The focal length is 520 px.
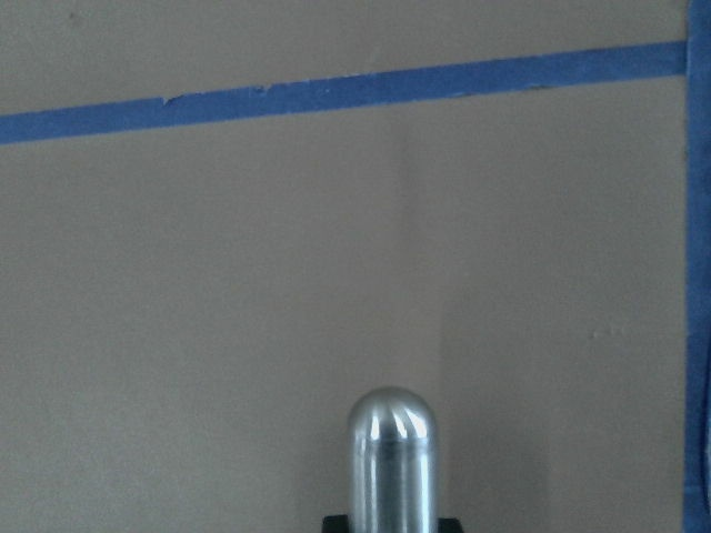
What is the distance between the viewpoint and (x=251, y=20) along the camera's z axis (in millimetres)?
167

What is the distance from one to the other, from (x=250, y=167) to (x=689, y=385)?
0.16 metres

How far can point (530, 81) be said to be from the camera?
160mm

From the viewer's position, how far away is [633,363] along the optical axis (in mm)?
168

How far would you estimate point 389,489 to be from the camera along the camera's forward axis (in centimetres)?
14.5

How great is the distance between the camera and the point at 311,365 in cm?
18.1

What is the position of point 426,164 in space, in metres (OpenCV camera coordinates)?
(0.023, -0.034, 0.167)

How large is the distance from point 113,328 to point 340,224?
0.300 feet

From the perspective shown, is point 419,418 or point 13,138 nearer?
point 419,418

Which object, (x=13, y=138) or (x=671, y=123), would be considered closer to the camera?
(x=671, y=123)

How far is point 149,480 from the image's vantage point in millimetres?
194

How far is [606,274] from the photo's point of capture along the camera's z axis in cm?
16.6

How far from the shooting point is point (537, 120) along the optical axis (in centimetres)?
16.2

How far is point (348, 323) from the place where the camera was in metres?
0.18

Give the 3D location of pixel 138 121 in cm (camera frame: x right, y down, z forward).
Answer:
(-7.4, -5.0, 17.6)

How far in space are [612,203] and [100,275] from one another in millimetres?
175

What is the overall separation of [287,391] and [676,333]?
13.0cm

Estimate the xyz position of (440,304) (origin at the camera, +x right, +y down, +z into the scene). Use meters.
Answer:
(0.028, 0.012, 0.173)

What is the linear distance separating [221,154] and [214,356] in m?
0.07

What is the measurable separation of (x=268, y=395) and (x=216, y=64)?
114 millimetres
